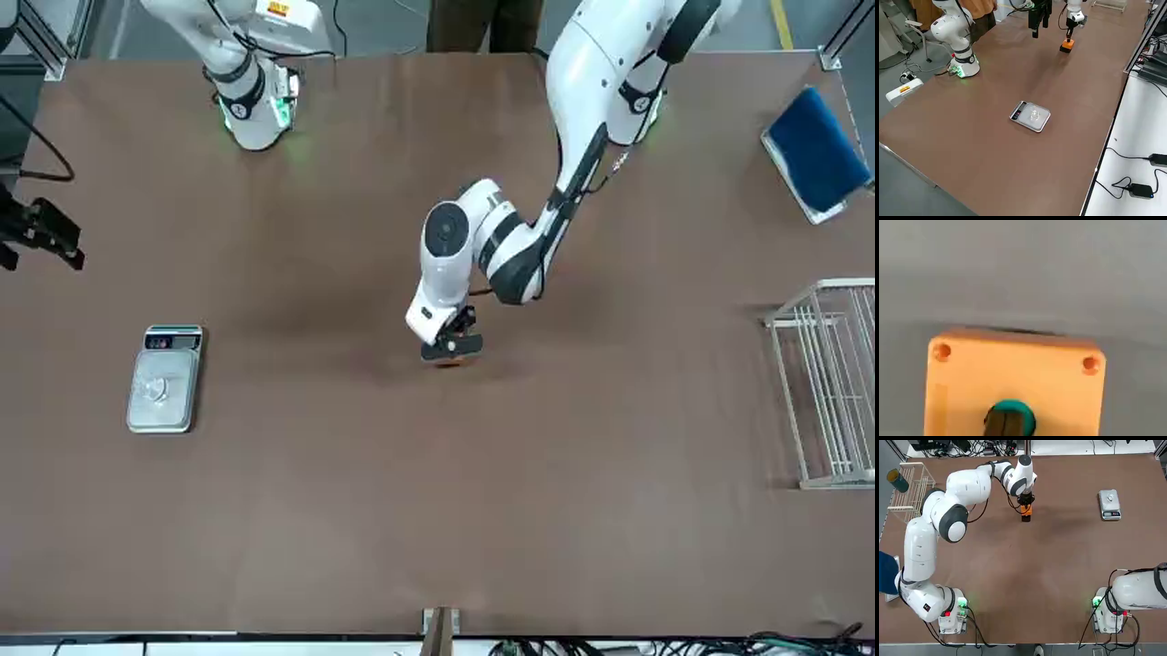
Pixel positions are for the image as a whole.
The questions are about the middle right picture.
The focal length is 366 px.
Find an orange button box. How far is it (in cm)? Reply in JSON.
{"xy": [960, 383], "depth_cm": 16.6}
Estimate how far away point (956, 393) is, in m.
0.166
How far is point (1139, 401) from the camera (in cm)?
23.5
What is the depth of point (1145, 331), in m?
0.229
